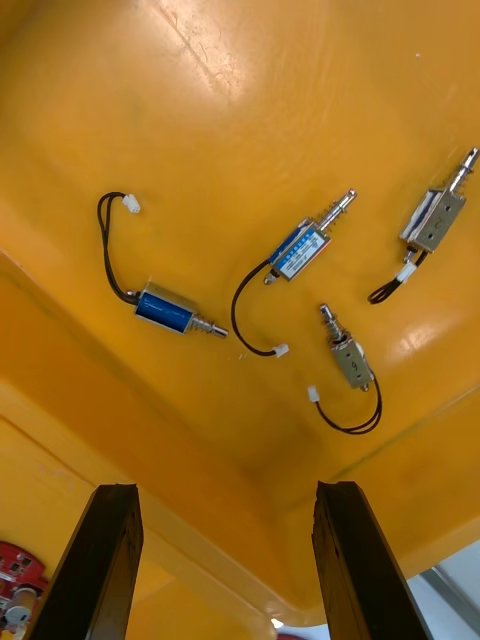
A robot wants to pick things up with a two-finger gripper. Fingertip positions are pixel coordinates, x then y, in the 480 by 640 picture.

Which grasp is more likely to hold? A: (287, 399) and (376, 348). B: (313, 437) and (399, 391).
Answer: B

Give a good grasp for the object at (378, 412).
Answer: [[303, 438], [353, 390]]

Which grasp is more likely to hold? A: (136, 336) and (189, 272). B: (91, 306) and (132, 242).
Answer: A

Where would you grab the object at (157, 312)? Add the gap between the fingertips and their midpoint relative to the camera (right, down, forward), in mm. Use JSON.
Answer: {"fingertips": [[145, 334], [180, 275]], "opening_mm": 39, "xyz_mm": [-37, -2, 213]}

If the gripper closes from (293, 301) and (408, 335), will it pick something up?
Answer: No

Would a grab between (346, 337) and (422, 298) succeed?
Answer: No

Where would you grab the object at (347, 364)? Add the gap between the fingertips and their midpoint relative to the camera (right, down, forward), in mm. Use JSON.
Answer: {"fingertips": [[310, 355], [369, 324]], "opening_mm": 37, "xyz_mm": [62, 17, 224]}

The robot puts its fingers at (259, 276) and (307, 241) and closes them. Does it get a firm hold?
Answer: No

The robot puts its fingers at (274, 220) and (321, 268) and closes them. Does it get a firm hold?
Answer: Yes

